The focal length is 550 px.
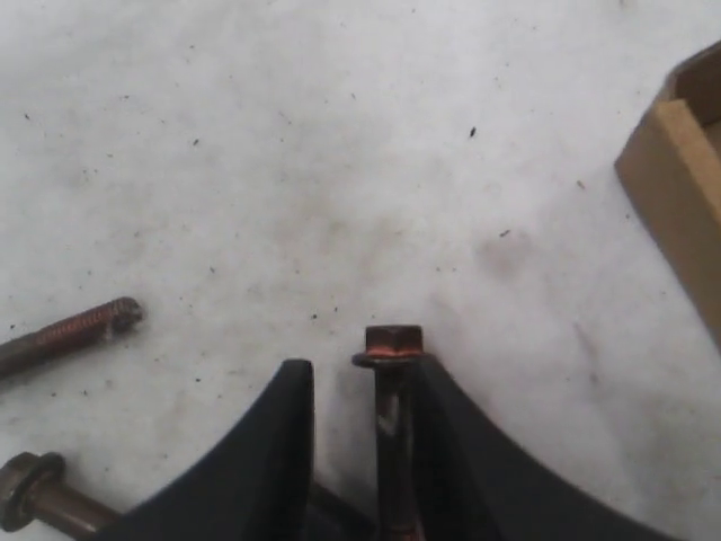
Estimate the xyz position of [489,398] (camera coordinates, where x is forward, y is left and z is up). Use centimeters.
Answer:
(13.6, -3.2, -3.8)

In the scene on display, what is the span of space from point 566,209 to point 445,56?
2.12 inches

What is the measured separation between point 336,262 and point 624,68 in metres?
0.09

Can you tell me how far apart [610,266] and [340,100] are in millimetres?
84

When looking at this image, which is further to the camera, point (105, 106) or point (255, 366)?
point (105, 106)

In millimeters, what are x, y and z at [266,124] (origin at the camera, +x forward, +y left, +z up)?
(161, 27, 35)

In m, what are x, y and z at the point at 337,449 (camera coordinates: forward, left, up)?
(0.140, 0.006, -0.052)

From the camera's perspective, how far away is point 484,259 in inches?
5.62

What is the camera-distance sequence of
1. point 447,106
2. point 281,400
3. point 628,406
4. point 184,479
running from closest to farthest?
point 184,479 < point 281,400 < point 628,406 < point 447,106

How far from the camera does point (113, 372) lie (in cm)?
15.5

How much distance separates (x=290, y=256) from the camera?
0.499 feet

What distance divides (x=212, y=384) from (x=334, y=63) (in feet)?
0.32

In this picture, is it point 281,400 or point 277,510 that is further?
point 281,400

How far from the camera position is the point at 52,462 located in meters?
0.15

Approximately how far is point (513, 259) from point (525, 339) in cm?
2.0

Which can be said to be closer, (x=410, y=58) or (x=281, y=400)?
(x=281, y=400)

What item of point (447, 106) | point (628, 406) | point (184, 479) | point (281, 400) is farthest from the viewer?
point (447, 106)

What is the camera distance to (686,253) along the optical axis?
0.12 meters

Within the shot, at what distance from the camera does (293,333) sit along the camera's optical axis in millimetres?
148

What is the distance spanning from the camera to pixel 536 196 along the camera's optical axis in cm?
14.3

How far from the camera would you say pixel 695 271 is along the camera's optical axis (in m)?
0.12

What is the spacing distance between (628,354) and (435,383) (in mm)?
59

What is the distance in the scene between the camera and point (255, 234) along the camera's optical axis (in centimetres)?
15.5
